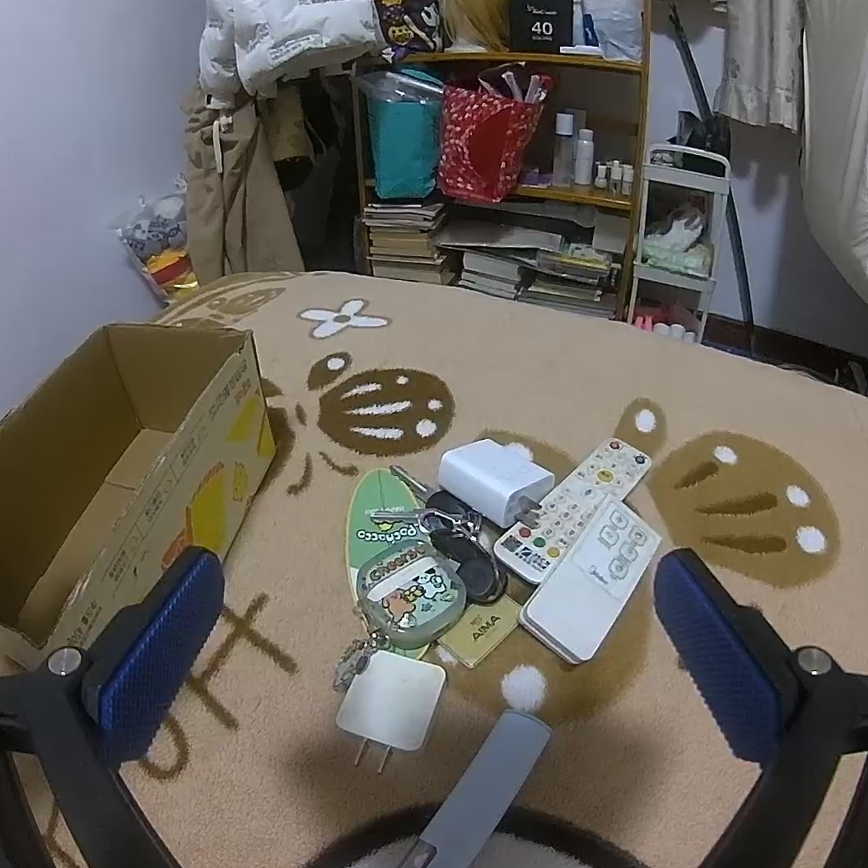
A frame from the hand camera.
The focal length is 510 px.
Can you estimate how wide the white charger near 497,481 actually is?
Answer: 7.0 centimeters
